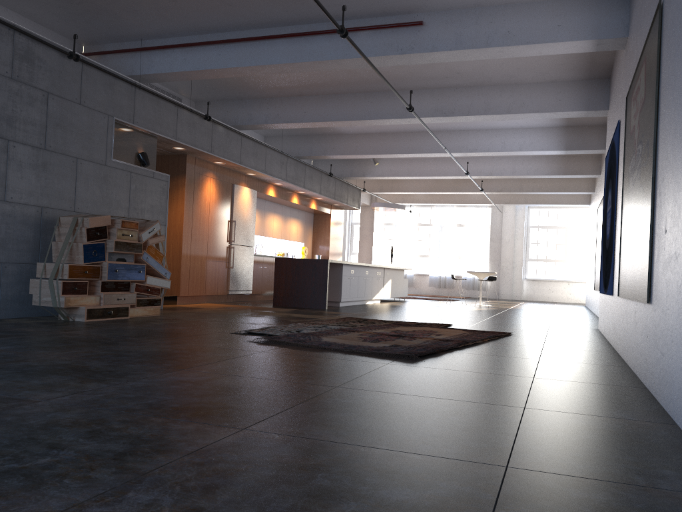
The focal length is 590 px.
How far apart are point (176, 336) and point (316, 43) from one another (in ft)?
14.1

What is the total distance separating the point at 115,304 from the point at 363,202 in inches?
593

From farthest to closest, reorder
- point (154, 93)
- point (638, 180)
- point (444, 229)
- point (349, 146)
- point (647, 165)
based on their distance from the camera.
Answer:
point (444, 229)
point (349, 146)
point (154, 93)
point (638, 180)
point (647, 165)

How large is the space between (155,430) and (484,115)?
28.3ft

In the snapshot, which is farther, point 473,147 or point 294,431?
point 473,147

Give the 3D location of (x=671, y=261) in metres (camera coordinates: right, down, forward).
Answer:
(1.74, -0.04, 3.37)

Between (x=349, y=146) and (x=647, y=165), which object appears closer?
(x=647, y=165)

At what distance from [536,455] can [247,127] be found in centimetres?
1025

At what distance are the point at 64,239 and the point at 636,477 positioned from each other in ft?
22.4

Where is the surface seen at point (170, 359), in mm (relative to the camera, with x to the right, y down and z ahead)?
(-1435, 664, 4322)

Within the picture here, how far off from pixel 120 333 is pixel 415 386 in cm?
349

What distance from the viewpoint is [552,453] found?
2.39 meters

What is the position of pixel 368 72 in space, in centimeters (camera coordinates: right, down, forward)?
(4, -318, 954)

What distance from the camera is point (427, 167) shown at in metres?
16.1

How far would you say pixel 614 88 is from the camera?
830cm

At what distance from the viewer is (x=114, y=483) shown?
184cm

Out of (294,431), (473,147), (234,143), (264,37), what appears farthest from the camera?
(473,147)

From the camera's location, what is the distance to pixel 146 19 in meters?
7.87

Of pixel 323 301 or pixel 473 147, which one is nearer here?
pixel 323 301

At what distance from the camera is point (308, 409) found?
2.94 m

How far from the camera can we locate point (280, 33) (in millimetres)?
7932

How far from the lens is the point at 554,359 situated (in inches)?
213

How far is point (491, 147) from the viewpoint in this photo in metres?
12.7
